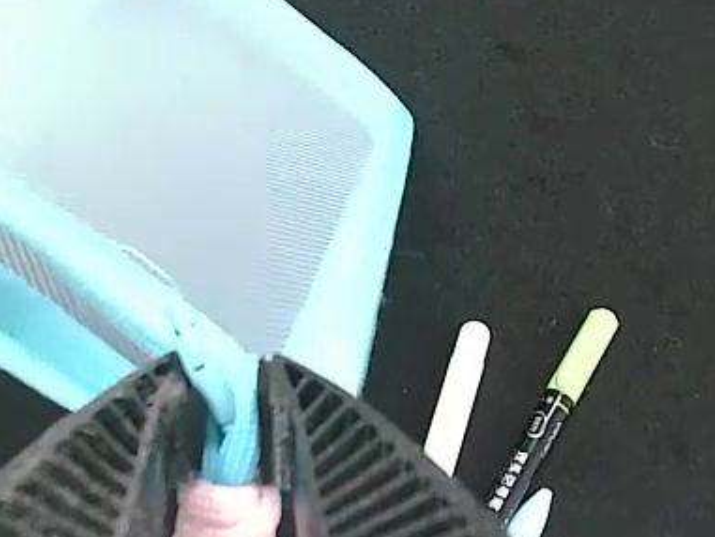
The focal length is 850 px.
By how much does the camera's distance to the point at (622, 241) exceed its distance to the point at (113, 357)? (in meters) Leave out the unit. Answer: 0.218
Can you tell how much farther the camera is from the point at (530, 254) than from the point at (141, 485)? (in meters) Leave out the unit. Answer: 0.247
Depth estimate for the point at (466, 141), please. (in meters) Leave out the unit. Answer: 0.349
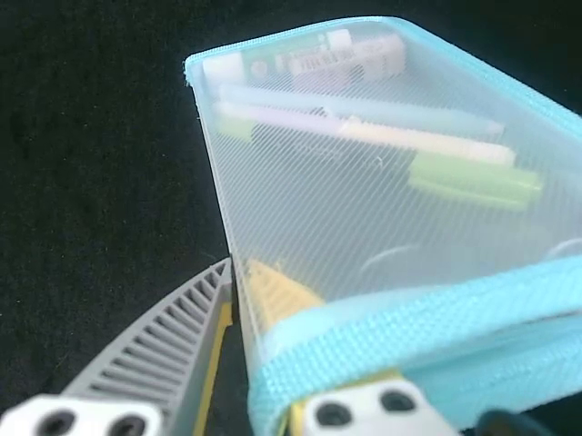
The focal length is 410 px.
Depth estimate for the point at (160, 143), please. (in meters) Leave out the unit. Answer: 0.254
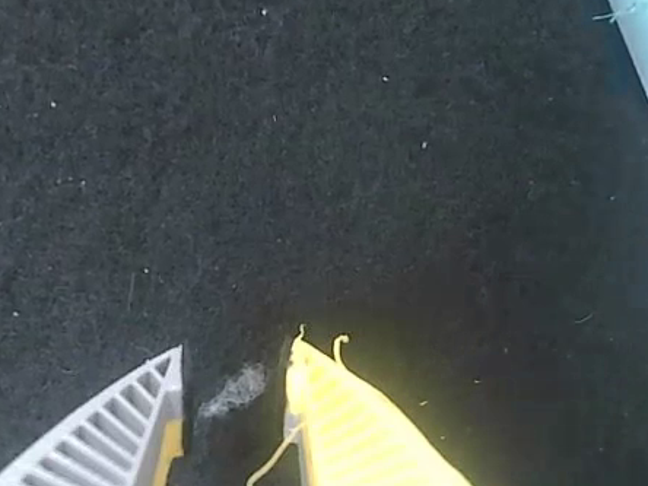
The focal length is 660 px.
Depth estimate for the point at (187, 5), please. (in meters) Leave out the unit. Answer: 0.152
